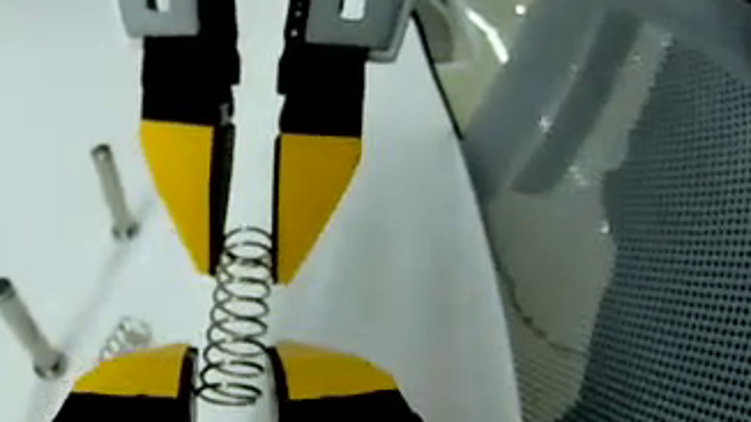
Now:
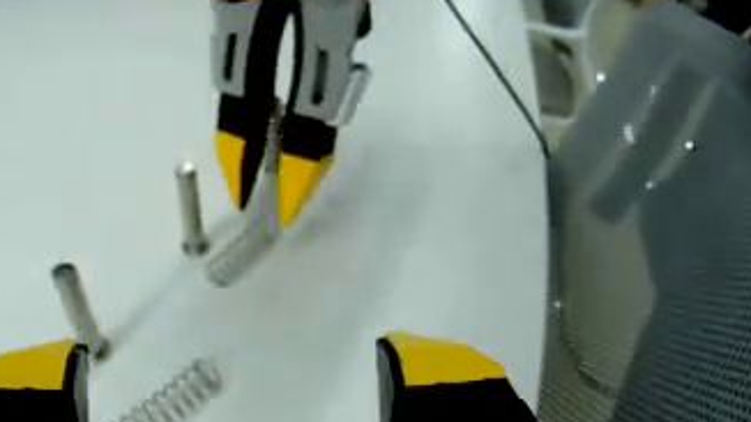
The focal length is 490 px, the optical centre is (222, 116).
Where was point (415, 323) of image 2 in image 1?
hidden
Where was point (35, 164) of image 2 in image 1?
out of view
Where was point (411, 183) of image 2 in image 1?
hidden
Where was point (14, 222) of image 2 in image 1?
out of view
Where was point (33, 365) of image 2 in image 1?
on the gripper
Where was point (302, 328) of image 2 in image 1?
out of view
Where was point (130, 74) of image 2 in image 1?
out of view
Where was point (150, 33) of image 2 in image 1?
out of view
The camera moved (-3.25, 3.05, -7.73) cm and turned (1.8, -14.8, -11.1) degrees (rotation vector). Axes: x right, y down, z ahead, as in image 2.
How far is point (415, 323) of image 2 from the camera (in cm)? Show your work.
Match in image 1: hidden, so can't triangulate
Depth ≈ 22.1 cm
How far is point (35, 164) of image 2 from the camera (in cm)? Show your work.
Match in image 1: out of view, so can't triangulate
Depth ≈ 38.4 cm
